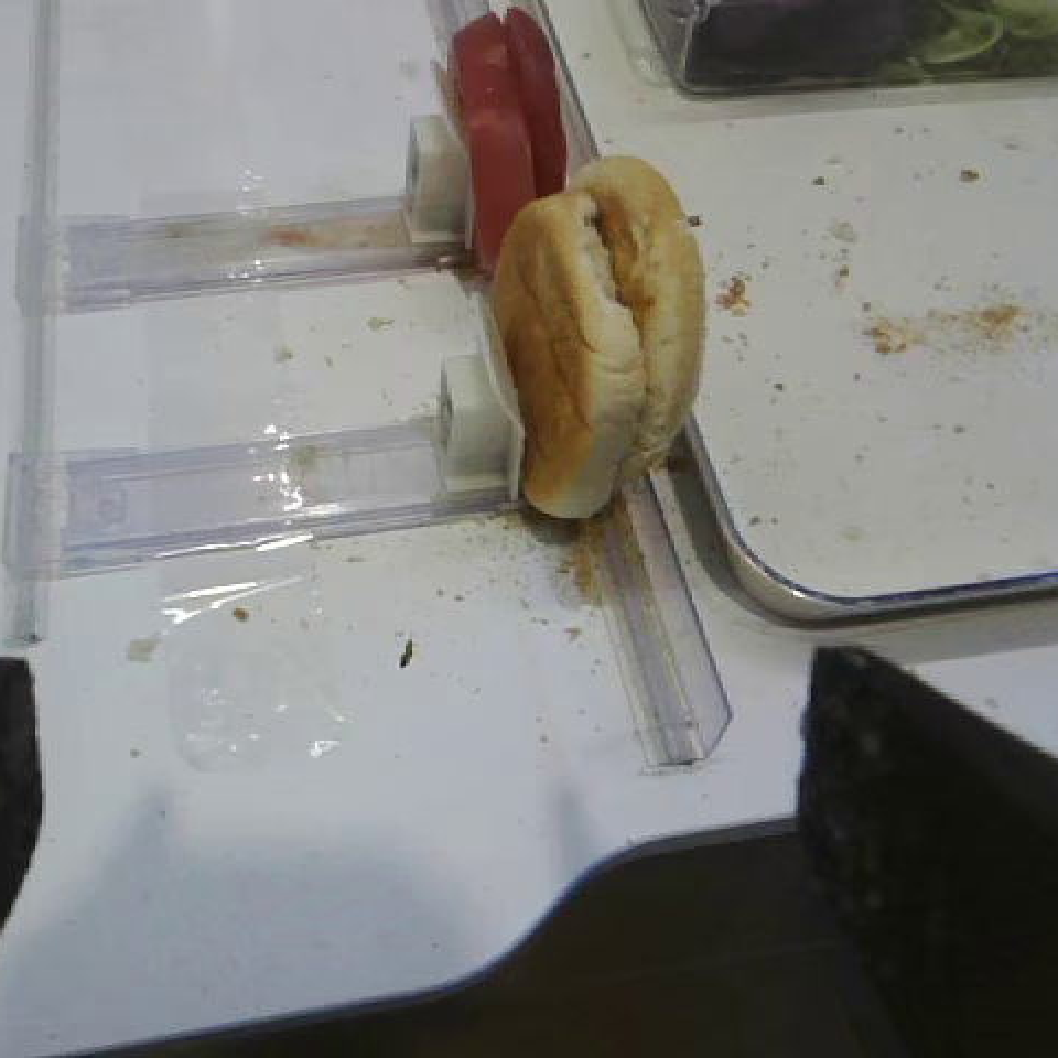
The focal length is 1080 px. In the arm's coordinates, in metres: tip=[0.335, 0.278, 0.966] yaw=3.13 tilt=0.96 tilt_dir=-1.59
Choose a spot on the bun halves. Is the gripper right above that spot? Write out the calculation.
Bun halves: at (594, 331)
Going straight down, the gripper lands at: (408, 976)
Error right in the picture ~ 0.046 m
Error up in the picture ~ 0.129 m
Picture right, in the arm's axes = (cos(yaw), sin(yaw)) = (cos(3.13), sin(3.13)) = (-1.000, 0.012)
Picture up, in the arm's axes = (-sin(yaw), cos(yaw)) = (-0.012, -1.000)
Move = error right * picture right + error up * picture up = 0.046 * (-1.000, 0.012) + 0.129 * (-0.012, -1.000) = (-0.048, -0.128) m
Goal = tip + move = (0.335, 0.278) + (-0.048, -0.128) = (0.287, 0.150) m
Distance to move = sqrt((-0.048)**2 + (-0.128)**2) = 0.137 m
Lined up (within 0.02 m)? 0.137 >= 0.02, so no
